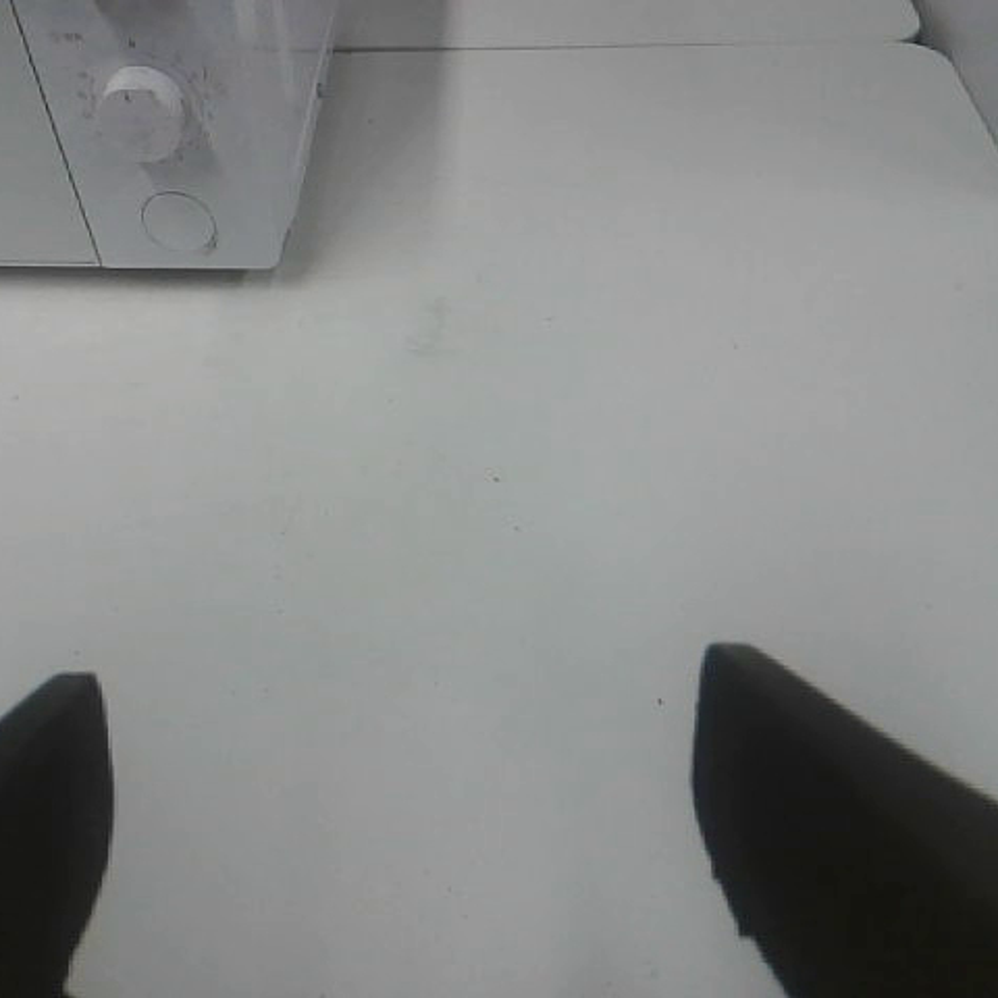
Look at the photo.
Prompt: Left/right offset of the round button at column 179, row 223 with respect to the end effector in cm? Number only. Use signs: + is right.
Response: -9.2

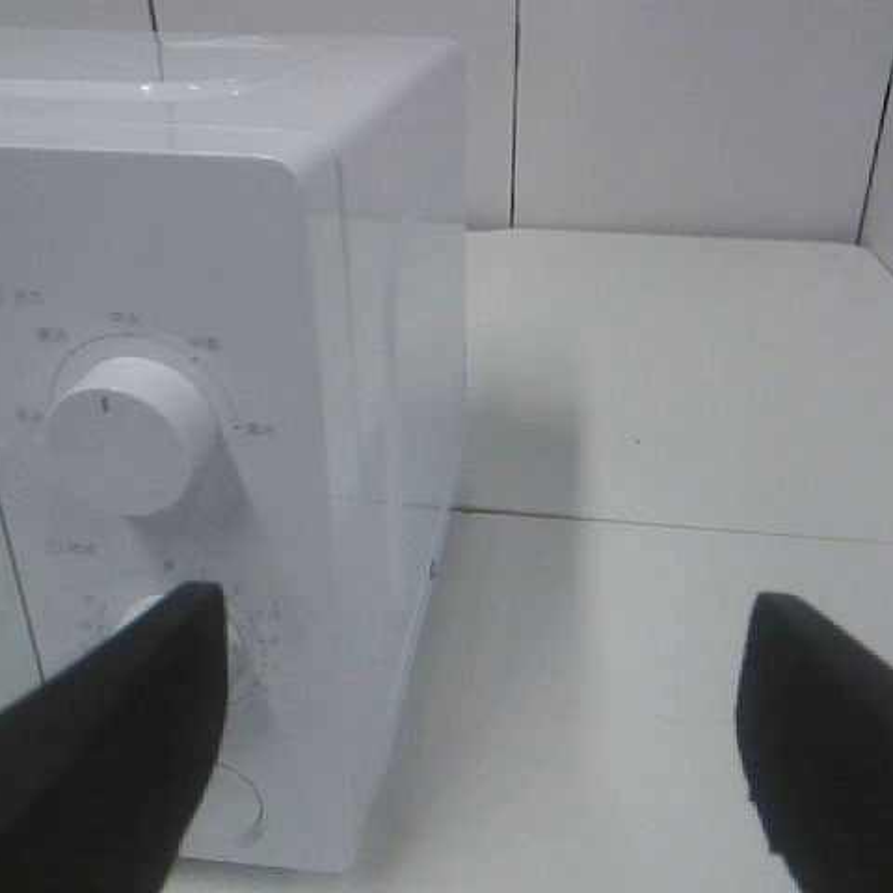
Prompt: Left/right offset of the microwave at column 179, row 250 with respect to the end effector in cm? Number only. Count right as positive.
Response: -7.0

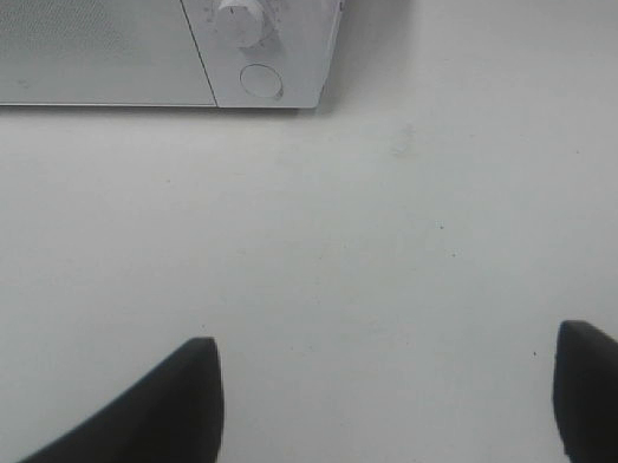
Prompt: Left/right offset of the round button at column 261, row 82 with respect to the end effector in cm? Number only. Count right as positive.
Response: -9.2

